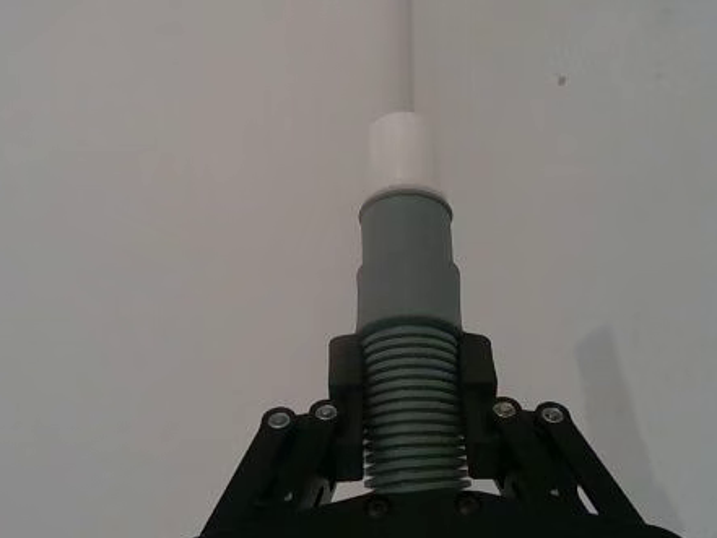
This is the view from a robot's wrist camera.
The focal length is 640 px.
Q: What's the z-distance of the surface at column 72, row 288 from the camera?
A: Roughly 399 mm from the viewpoint.
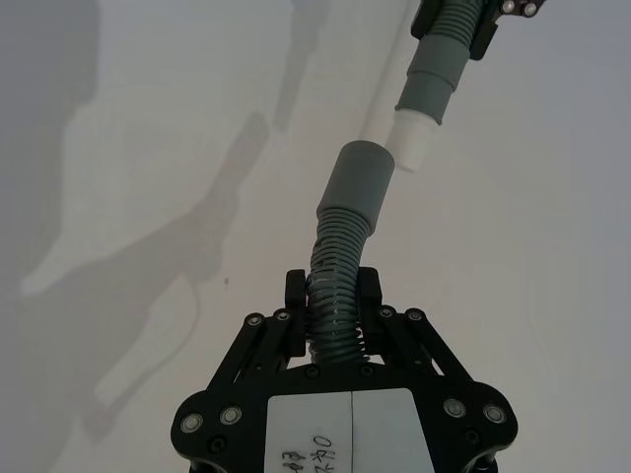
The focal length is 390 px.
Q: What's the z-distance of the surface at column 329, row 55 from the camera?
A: Roughly 305 mm from the viewpoint.
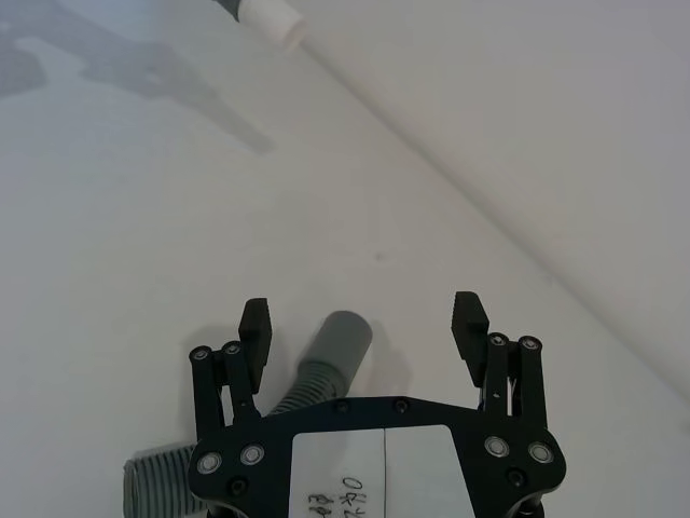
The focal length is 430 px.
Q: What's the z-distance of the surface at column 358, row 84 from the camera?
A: Roughly 476 mm from the viewpoint.
